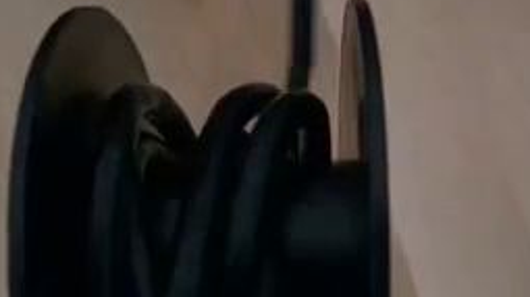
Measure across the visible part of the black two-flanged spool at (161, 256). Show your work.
Real size ≈ 4.8 cm
Edges: (10, 262), (388, 248)
Size in the image = √((388 - 10)² + (262 - 248)²) = 378 px
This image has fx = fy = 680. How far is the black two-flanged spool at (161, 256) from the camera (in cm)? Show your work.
Depth = focal length · real size / size in the image = 680 · 4.8 / 378 = 8.6 cm
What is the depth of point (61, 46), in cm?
9.5
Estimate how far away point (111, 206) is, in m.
0.092
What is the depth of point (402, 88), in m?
0.244
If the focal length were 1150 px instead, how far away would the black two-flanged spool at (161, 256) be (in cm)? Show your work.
Depth = focal length · real size / size in the image = 1150 · 4.8 / 378 = 14.6 cm
